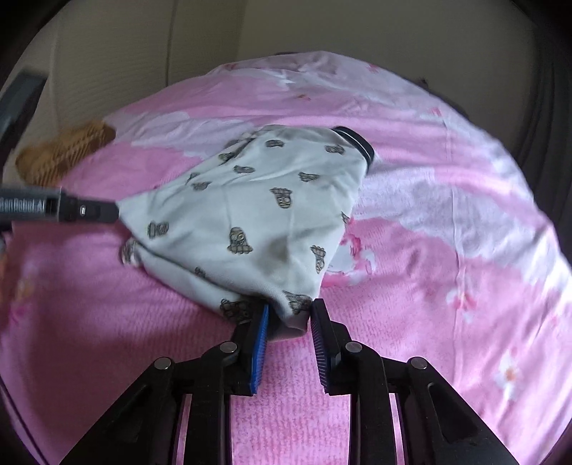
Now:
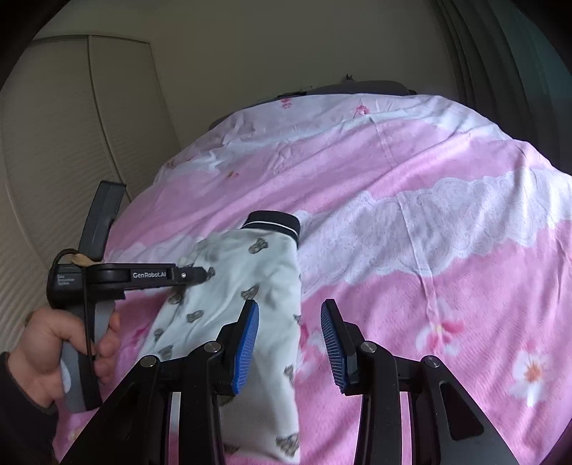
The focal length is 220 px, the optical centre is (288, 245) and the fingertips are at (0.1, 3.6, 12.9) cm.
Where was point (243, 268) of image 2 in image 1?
[311, 157]
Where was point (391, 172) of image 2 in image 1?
[453, 169]
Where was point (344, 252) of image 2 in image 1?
[400, 203]
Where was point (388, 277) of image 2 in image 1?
[432, 238]
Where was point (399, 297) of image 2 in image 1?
[440, 257]
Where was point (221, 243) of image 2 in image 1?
[302, 129]
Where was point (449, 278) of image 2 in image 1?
[476, 265]
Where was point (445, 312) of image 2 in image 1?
[468, 286]
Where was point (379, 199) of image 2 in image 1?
[438, 180]
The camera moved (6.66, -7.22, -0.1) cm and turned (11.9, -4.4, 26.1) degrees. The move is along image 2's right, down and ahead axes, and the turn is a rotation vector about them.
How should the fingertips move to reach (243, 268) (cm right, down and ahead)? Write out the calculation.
Same point in image 1: (311, 157)
Lens distortion: small
Corrected for the turn = (311, 157) rotated by (-11.9, 4.4, -26.1) degrees = (297, 200)
Shift in y = 200 - 268 = -68 px
Pixels from centre = 200 - 245 = -45 px
Depth = (focal length * move down - pixels from centre * move ahead) / shift = (220 * (-7.22) - (-45) * (-0.1)) / (-68) = (-1588.4 - 4.5) / (-68) = -1592.9 / (-68) = 23.4 cm
Right of the camera = (x - centre x) * depth / focal length = (243 - 288) * 23.4 / 220 = -4.8 cm
Down from the camera = (y - centre y) * depth / focal length = (268 - 245) * 23.4 / 220 = 2.4 cm
Offset = (right, down, depth) - fingertips = (-4.8, 2.4, 23.4) - (0.1, 3.6, 12.9) = (-4.9, -1.2, 10.5) cm
If I closed now, would that point be between the fingertips? no
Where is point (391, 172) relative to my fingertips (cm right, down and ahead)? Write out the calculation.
Same point in image 1: (453, 169)
Lens distortion: too large to triangulate
Depth by eye ~ 27.1 cm
Right of the camera ~ 14.4 cm
Down from the camera ~ -10.1 cm
Offset = (right, down, depth) - fingertips = (14.4, -10.1, 27.1) - (0.1, 3.6, 12.9) = (14.3, -13.7, 14.2) cm
If I closed now, would that point be between the fingertips? no
